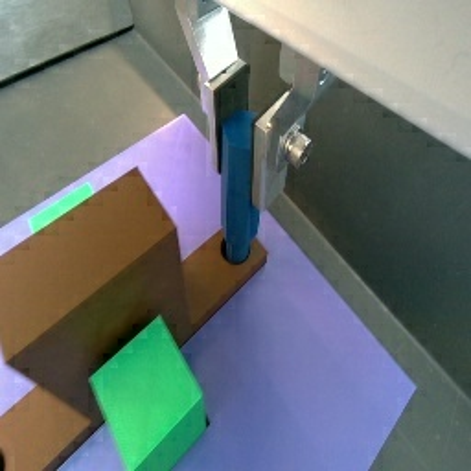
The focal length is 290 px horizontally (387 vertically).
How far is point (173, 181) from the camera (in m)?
0.221
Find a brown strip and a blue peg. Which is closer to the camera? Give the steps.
Brown strip: at (218, 291), depth ≈ 17.2 cm
Blue peg: at (238, 181), depth ≈ 14.0 cm
Compare the depths: 14.0 < 17.2
Answer: blue peg
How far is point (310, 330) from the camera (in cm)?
17.2
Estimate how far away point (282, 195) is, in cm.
28.9
